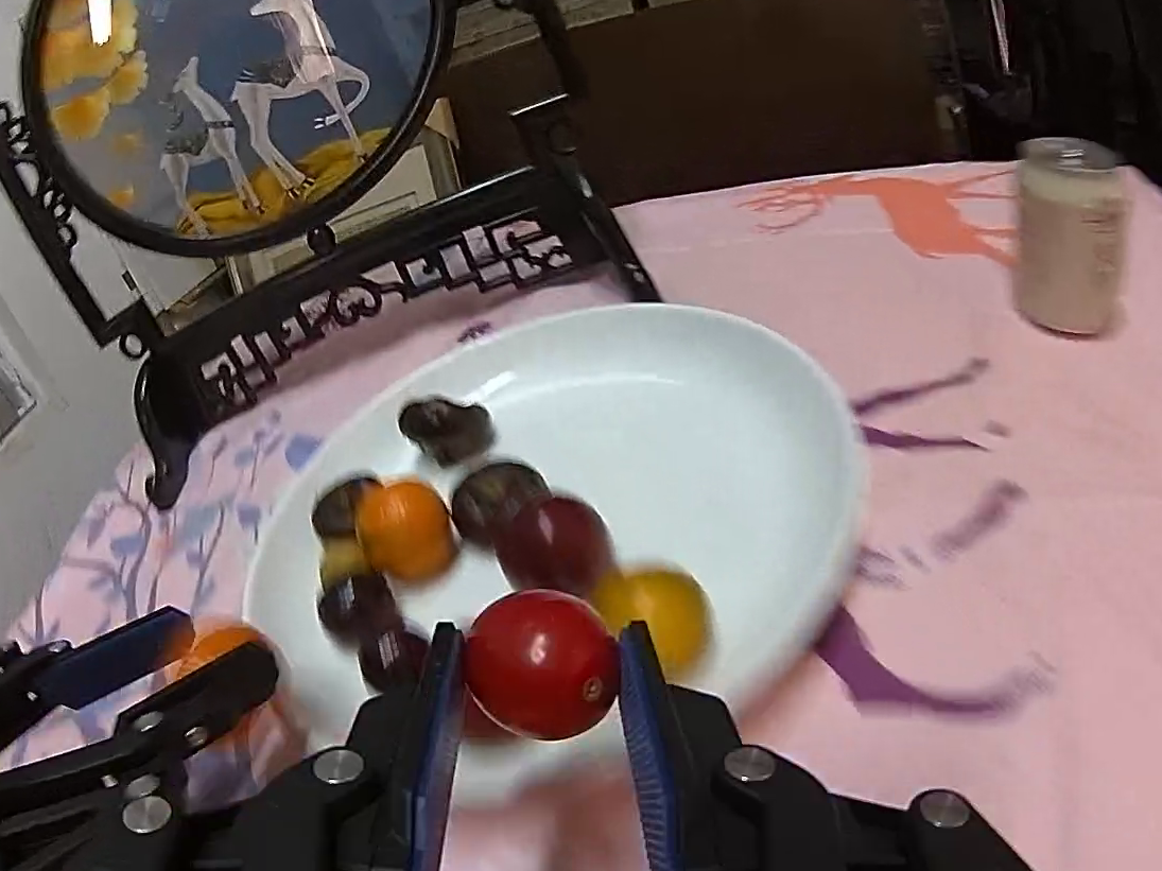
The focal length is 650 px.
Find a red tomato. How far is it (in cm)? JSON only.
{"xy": [540, 654], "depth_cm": 11.5}
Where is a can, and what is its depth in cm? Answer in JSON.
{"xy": [1071, 256], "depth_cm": 22.1}
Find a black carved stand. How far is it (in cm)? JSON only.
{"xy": [529, 227], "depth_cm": 42.9}
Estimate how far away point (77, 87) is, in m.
0.297
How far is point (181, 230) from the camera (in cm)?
37.9
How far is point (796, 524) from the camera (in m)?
0.219
